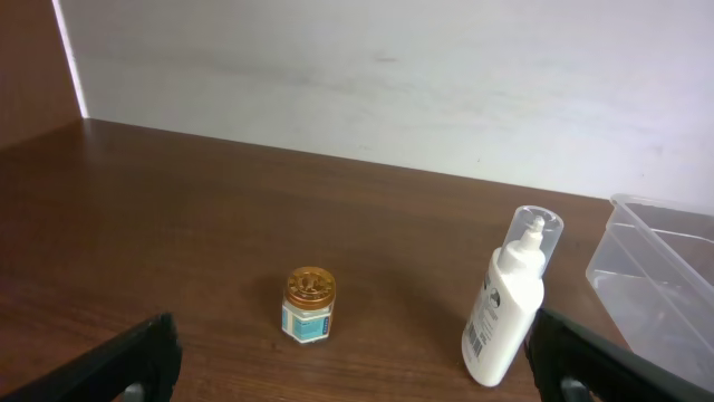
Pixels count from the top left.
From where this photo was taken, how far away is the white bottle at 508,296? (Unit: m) From the viewpoint of this photo, the white bottle at 508,296 is 0.232 m away.
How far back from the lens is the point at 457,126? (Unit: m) The point at 457,126 has a depth from the camera of 0.595 m.
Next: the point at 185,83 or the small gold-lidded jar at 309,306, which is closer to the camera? Between the point at 185,83 and the small gold-lidded jar at 309,306, the one closer to the camera is the small gold-lidded jar at 309,306.
